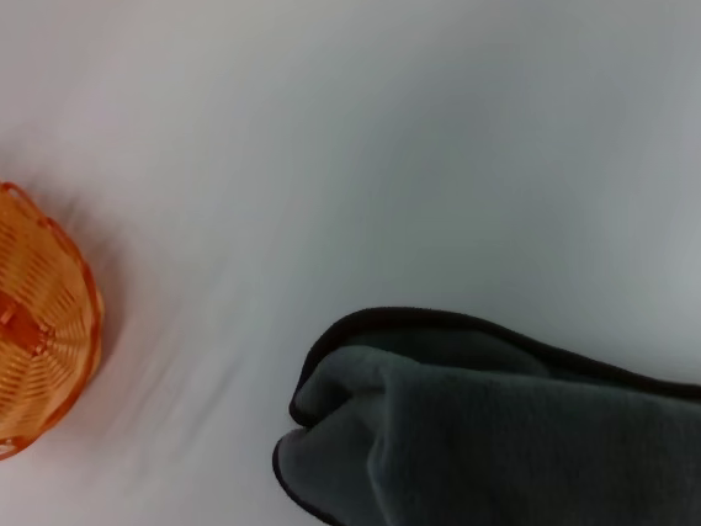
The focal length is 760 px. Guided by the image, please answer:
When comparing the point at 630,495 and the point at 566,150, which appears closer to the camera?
the point at 630,495

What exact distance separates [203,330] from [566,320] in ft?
0.525

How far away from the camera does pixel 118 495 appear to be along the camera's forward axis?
0.351 m

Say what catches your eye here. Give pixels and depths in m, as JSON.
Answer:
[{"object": "basket", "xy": [10, 330], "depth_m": 0.334}, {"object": "towel", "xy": [515, 455], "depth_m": 0.247}]

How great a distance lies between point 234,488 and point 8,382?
11.0 cm

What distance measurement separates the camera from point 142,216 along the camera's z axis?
1.163 feet

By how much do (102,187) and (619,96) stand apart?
236mm

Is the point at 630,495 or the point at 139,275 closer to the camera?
the point at 630,495

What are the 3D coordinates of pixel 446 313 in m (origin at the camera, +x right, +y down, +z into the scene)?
(0.042, 0.022, 0.334)

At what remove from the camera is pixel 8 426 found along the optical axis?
1.100 feet

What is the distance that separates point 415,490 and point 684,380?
0.151m

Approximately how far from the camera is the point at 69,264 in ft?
1.134

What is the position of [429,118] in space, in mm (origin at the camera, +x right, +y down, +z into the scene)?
(35, -64, 341)

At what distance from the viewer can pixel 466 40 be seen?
340 mm

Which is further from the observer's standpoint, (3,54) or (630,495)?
(3,54)

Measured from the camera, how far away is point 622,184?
33.3 centimetres

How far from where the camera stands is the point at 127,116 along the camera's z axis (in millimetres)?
357

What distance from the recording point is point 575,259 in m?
0.334
